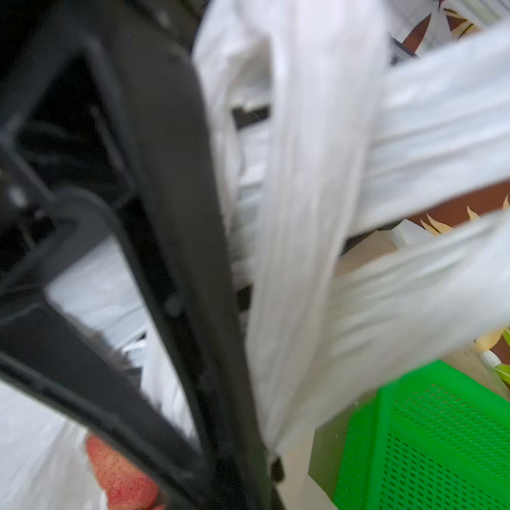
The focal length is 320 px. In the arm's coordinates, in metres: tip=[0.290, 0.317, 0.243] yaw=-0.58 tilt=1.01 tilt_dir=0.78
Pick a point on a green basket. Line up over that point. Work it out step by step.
Green basket: pixel (466, 491)
Where the gripper would land: (143, 474)
Gap right in the image ≈ 0.369 m
Gap up in the image ≈ -0.014 m
Image right, in the arm's axes = (cos(yaw), sin(yaw)) = (cos(-0.58), sin(-0.58)) = (0.836, -0.548)
Image up, in the arm's axes = (-sin(yaw), cos(yaw)) = (0.548, 0.836)
Move = gap right × image right + gap up × image up = 0.369 × (0.836, -0.548) + (-0.014) × (0.548, 0.836) = (0.301, -0.214) m
Goal = tip + move = (0.290, 0.317) + (0.301, -0.214) = (0.591, 0.103) m
Distance to move = √(0.301² + (-0.214)²) = 0.369 m
Lined up to begin with (within 0.02 m)? 0.369 ≥ 0.02, so no
